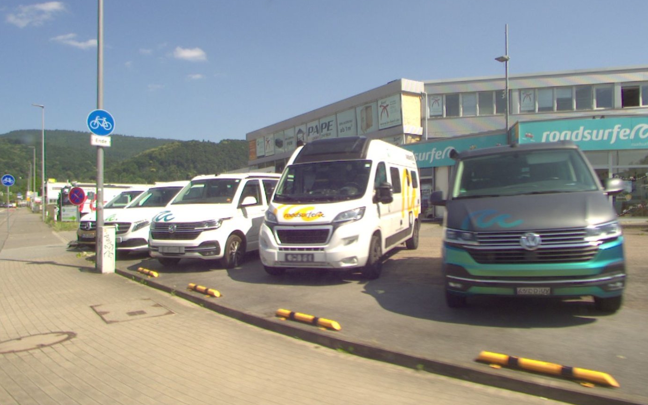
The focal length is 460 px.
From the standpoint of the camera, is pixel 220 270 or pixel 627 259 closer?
pixel 627 259

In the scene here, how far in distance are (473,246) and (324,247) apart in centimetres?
272

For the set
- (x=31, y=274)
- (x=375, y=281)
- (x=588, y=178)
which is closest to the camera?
(x=588, y=178)

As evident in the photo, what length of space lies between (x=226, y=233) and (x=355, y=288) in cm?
322

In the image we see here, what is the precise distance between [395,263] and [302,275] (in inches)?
81.3

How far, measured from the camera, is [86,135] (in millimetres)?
10094

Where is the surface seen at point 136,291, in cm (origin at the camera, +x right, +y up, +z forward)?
(-319, -146, 769)

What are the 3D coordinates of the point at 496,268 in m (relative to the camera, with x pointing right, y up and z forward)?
(1.80, -0.66, 4.85)

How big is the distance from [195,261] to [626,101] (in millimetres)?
43698

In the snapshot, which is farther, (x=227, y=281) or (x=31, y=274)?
(x=31, y=274)

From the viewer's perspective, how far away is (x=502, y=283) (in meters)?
4.77

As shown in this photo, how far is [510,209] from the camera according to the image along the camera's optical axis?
508 centimetres

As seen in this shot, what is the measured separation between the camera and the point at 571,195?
5.08 m

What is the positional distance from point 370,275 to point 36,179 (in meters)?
71.3

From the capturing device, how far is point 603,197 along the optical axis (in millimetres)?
4996

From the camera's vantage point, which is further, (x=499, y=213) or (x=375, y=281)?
(x=375, y=281)

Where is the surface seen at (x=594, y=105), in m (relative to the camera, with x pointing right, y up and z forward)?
(20.85, 7.18, 36.11)

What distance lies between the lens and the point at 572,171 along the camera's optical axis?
6429mm

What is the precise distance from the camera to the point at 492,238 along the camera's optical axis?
15.9ft

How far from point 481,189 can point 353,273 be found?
2790 millimetres

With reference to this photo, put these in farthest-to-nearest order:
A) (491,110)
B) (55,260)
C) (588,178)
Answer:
(491,110), (55,260), (588,178)

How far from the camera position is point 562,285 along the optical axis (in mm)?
4541

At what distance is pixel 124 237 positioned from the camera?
1107cm
